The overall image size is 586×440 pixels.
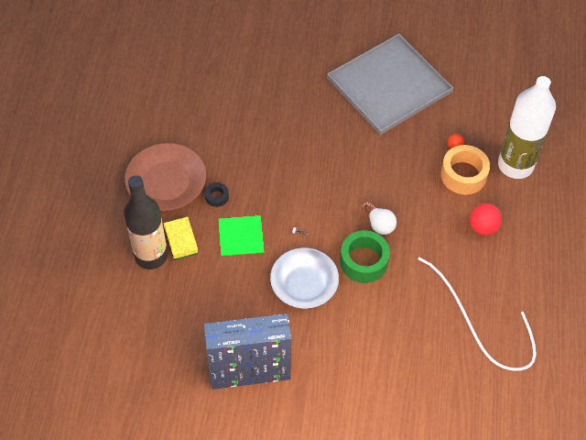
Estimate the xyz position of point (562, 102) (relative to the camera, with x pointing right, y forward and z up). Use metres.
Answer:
(0.676, 2.632, 0.295)

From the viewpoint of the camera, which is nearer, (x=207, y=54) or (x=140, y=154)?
(x=140, y=154)

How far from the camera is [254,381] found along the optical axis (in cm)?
221.6

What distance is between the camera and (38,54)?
269.6 centimetres

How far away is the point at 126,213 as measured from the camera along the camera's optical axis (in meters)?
2.213

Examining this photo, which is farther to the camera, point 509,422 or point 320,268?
point 320,268

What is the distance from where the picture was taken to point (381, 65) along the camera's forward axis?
8.807 feet

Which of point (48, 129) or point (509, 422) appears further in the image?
point (48, 129)

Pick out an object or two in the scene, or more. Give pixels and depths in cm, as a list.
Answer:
- box (248, 351): 208.3 cm
- bottle (145, 226): 221.5 cm

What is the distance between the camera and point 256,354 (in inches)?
82.65

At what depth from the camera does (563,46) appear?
272.8 centimetres

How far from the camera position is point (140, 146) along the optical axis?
8.361ft

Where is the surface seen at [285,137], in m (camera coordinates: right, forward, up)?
(-0.019, 2.567, 0.203)

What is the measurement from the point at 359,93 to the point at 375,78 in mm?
64

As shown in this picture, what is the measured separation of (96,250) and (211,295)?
0.291m

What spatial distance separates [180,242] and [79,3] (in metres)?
0.814

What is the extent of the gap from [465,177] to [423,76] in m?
0.348

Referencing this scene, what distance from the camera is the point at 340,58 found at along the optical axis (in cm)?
270.0
